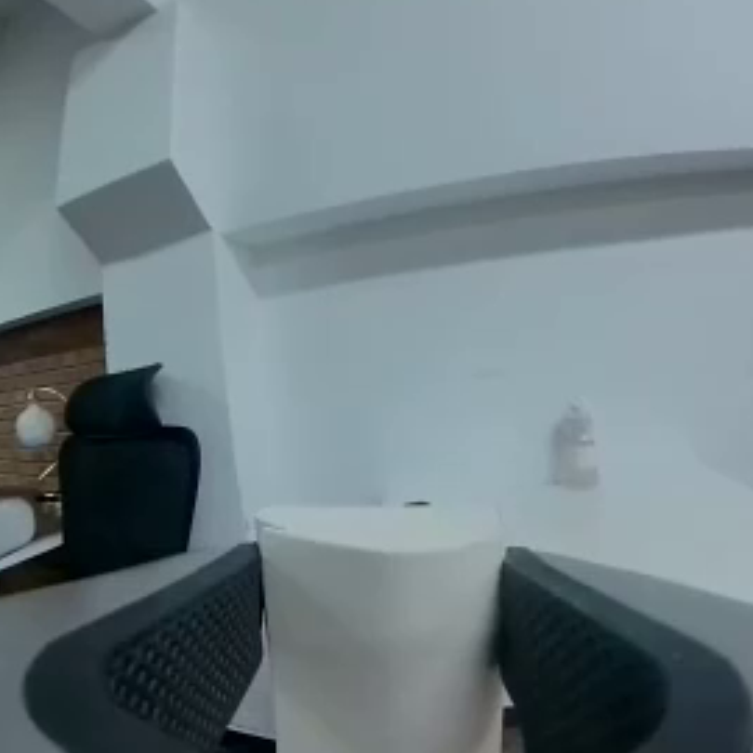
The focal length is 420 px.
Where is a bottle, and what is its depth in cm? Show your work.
Location: (573, 450)
Opposite edges: (574, 402), (574, 489)
Apparent size = 489 − 402 = 87 px
Actual size ≈ 19.9 cm
Distance = focal length × actual size ÷ apparent size = 420 × 19.9 ÷ 87 = 96.1 cm
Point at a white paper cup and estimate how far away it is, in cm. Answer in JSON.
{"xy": [383, 723], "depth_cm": 7.9}
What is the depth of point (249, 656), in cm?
8.3
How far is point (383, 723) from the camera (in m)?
0.079
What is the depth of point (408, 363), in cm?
102.7
